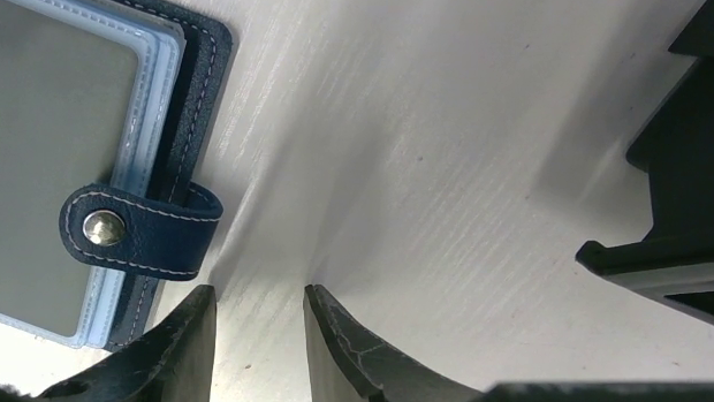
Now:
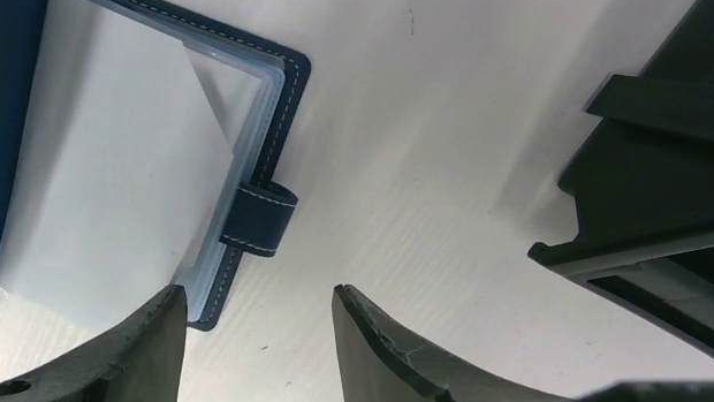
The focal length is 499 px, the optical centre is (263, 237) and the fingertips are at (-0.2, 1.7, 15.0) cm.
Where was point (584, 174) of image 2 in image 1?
[664, 142]
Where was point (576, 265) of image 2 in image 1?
[644, 276]
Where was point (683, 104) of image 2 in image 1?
out of view
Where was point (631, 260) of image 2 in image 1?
out of view
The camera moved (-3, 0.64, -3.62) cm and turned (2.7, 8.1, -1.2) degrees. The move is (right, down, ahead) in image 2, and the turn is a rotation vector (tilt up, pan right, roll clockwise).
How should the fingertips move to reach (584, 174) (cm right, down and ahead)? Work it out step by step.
Match in image 1: (664, 142)
Lens distortion: small
Without the rotation = (664, 142) rotated by (-2.7, -8.1, 1.2) degrees = (558, 181)
Parallax in x = 558 − 584 = -26 px
Pixels from centre = 558 − 263 = 295 px
Depth = (focal length × move right − pixels from centre × move ahead) / parallax = (499 × (-3) − 295 × (-3.62)) / (-26) = (-1497 − (-1067.9)) / (-26) = -429.1 / (-26) = 16.5 cm
Right of the camera = (x − centre x) × depth / focal length = (584 − 263) × 16.5 / 499 = 10.6 cm
Down from the camera = (y − centre y) × depth / focal length = (174 − 237) × 16.5 / 499 = -2.1 cm
Offset = (right, down, depth) − fingertips = (10.6, -2.1, 16.5) − (-0.2, 1.7, 15.0) = (10.8, -3.8, 1.5) cm
Between the fingers? no
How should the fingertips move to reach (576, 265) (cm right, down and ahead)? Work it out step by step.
Match in image 1: (644, 276)
Lens distortion: small
Without the rotation = (644, 276) rotated by (-2.7, -8.1, 1.2) degrees = (543, 302)
Parallax in y = 302 − 265 = 37 px
Pixels from centre = 302 − 237 = 65 px
Depth = (focal length × move down − pixels from centre × move ahead) / parallax = (499 × 0.64 − 65 × (-3.62)) / 37 = (319.36 − (-235.3)) / 37 = 554.66 / 37 = 15.0 cm
Right of the camera = (x − centre x) × depth / focal length = (576 − 263) × 15.0 / 499 = 9.4 cm
Down from the camera = (y − centre y) × depth / focal length = (265 − 237) × 15.0 / 499 = 0.8 cm
Offset = (right, down, depth) − fingertips = (9.4, 0.8, 15.0) − (-0.2, 1.7, 15.0) = (9.6, -0.9, 0.0) cm
Between the fingers? no
